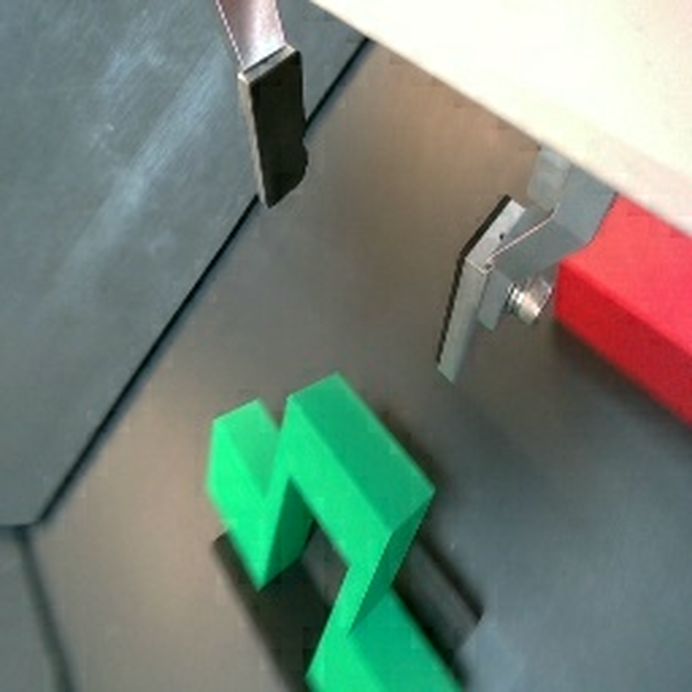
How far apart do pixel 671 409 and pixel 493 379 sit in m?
0.085

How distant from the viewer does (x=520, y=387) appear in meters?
0.237

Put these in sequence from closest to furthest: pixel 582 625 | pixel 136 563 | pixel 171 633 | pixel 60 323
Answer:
pixel 582 625 < pixel 171 633 < pixel 136 563 < pixel 60 323

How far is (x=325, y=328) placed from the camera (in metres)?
0.292

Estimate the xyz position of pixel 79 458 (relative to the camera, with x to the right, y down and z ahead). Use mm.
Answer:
(-213, 70, 345)

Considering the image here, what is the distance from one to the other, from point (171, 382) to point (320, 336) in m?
0.127

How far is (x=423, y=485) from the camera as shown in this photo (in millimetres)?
171

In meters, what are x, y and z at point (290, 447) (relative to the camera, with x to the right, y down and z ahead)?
(-0.021, 0.034, 0.185)

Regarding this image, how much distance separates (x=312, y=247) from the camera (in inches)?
12.35

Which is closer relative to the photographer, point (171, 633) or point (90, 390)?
point (171, 633)

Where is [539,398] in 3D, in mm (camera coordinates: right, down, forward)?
(111, 22, 232)

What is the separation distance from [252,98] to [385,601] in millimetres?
169

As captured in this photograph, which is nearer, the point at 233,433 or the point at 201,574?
the point at 233,433

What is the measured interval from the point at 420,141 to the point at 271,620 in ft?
0.827

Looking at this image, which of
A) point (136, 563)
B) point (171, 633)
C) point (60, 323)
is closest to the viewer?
point (171, 633)

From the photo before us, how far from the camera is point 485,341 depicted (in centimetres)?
25.0

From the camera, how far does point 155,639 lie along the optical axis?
278 mm

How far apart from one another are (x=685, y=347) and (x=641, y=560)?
8.1 cm

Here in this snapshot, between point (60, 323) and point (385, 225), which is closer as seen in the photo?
point (385, 225)

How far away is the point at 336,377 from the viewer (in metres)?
0.198

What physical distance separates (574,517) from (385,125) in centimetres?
23.4

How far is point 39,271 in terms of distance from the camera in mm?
314

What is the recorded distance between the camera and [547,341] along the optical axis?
238 millimetres
